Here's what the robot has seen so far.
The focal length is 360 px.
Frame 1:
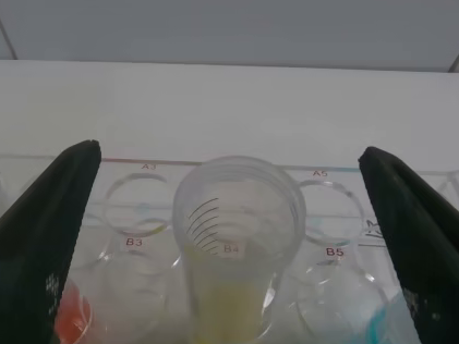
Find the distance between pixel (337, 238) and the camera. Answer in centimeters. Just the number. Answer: 21
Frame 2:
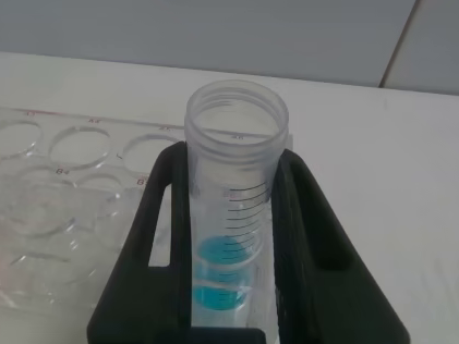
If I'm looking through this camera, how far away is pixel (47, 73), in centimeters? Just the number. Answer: 34
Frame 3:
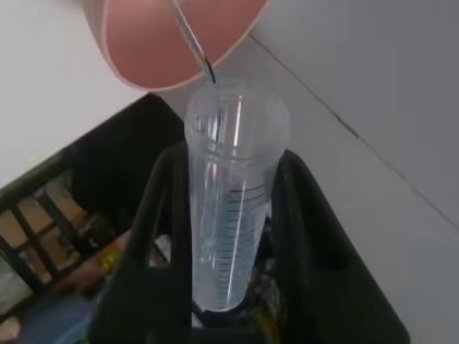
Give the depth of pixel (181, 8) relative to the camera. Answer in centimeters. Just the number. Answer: 29
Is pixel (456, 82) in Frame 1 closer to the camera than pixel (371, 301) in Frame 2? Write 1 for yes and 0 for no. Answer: 0
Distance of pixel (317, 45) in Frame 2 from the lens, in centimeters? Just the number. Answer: 33
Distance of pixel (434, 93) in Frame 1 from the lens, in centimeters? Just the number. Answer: 31
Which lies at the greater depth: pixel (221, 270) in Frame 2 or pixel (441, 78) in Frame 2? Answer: pixel (441, 78) in Frame 2
